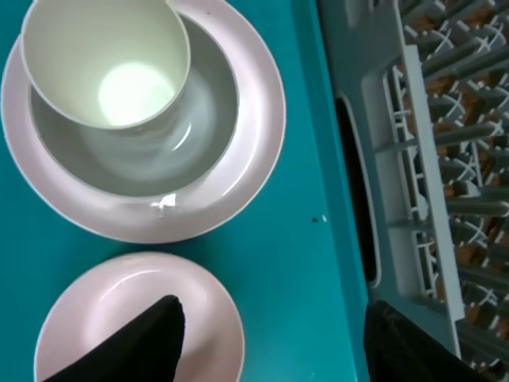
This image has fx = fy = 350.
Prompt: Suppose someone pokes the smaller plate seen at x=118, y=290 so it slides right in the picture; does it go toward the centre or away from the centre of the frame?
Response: toward the centre

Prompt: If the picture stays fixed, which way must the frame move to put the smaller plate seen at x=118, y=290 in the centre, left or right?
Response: left

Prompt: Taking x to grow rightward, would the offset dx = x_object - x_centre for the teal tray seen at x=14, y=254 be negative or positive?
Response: negative

